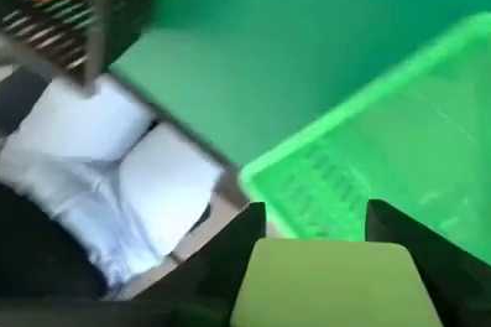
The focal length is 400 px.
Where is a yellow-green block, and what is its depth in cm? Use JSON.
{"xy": [334, 309], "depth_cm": 5.8}
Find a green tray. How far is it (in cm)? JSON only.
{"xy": [469, 115], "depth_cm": 16.7}
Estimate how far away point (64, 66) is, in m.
0.194
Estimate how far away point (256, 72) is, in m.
0.213
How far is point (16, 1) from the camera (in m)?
0.219
